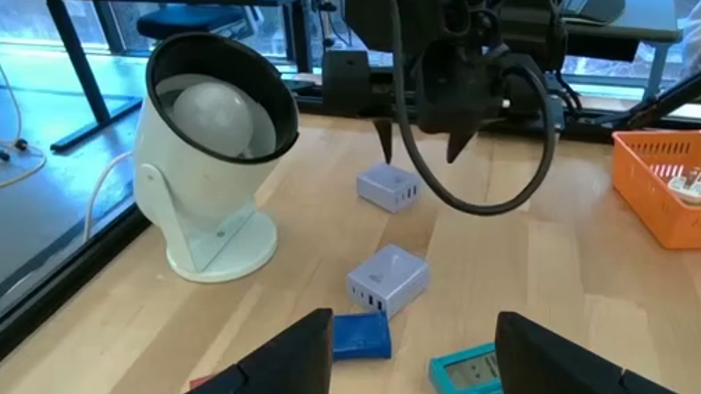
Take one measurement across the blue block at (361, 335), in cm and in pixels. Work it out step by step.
Real span ~ 3.3 cm
Edges: (361, 315), (362, 357)
Span in the image = sqrt((362 - 361)**2 + (357 - 315)**2) = 42 px
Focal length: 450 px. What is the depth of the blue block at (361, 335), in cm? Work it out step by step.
Distance = focal length * real span / span in the image = 450 * 3.3 / 42 = 35.4 cm
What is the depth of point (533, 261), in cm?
41.9
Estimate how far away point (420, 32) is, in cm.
27.6
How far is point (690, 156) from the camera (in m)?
0.51
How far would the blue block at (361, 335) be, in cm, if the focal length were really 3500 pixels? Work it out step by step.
Distance = focal length * real span / span in the image = 3500 * 3.3 / 42 = 275.0 cm
